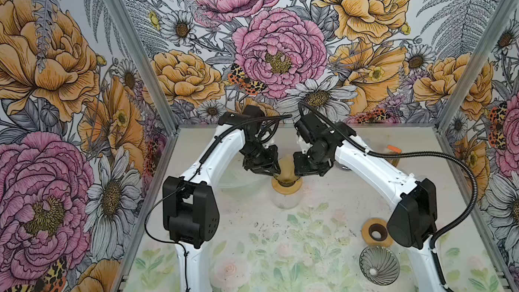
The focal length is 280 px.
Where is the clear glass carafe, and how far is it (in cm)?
(285, 201), 100.5 cm
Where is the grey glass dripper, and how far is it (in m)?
(379, 263), 0.829 m
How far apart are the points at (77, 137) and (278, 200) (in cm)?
61.0
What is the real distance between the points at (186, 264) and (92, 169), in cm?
43.5
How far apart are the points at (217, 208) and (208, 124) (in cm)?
79.2
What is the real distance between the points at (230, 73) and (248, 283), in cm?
74.5
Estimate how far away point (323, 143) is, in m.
0.65
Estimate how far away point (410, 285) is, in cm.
82.8
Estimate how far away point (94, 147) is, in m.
0.80
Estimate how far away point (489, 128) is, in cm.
99.1
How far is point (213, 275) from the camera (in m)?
0.84
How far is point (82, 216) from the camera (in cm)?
75.1
